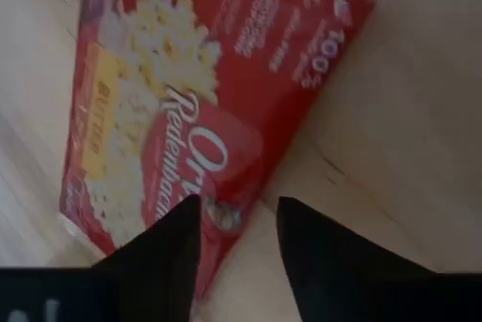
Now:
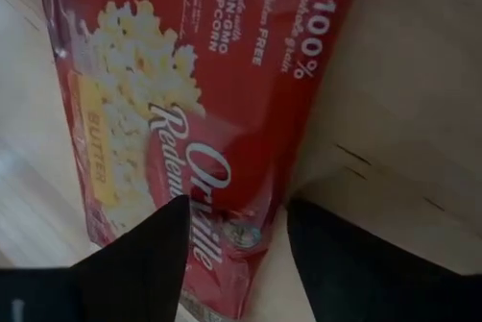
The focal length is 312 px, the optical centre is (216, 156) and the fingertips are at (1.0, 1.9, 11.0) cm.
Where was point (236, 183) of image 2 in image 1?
[229, 170]
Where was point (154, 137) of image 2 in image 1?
[161, 117]
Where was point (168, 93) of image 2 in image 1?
[187, 79]
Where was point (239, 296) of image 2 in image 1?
[205, 274]
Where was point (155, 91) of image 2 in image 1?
[174, 76]
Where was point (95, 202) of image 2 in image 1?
[79, 171]
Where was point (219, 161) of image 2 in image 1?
[218, 147]
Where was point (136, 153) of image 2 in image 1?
[139, 129]
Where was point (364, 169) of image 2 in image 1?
[335, 176]
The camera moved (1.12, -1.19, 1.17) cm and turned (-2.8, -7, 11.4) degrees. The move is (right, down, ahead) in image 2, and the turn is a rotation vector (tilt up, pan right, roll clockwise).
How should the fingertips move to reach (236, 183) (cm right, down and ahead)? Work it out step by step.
Same point in image 1: (229, 170)
Lens distortion: small
Without the rotation = (229, 170) rotated by (2.8, 7, -11.4) degrees = (268, 148)
Parallax in y = 148 − 183 = -35 px
Pixels from centre = 148 − 156 = -8 px
Depth = (focal length × move down − pixels from centre × move ahead) / parallax = (312 × (-1.19) − (-8) × 1.17) / (-35) = (-371.28 − (-9.36)) / (-35) = -361.92 / (-35) = 10.3 cm
Right of the camera = (x − centre x) × depth / focal length = (236 − 216) × 10.3 / 312 = 0.7 cm
Down from the camera = (y − centre y) × depth / focal length = (183 − 156) × 10.3 / 312 = 0.9 cm
From the fingertips = (right, down, depth) − fingertips = (0.7, 0.9, 10.3) − (1.0, 1.9, 11.0) = (-0.3, -1.0, -0.7) cm
Would the fingertips close on that exact spot? maybe
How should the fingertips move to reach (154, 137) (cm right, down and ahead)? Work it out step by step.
Same point in image 1: (161, 117)
Lens distortion: small
Without the rotation = (161, 117) rotated by (2.8, 7, -11.4) degrees = (191, 110)
Parallax in x = 191 − 154 = 37 px
Pixels from centre = 191 − 216 = -25 px
Depth = (focal length × move right − pixels from centre × move ahead) / parallax = (312 × 1.12 − (-25) × 1.17) / 37 = (349.44 − (-29.25)) / 37 = 378.69 / 37 = 10.2 cm
Right of the camera = (x − centre x) × depth / focal length = (154 − 216) × 10.2 / 312 = -2.0 cm
Down from the camera = (y − centre y) × depth / focal length = (137 − 156) × 10.2 / 312 = -0.6 cm
From the fingertips = (right, down, depth) − fingertips = (-2.0, -0.6, 10.2) − (1.0, 1.9, 11.0) = (-3.0, -2.5, -0.8) cm
Would the fingertips close on that exact spot? no
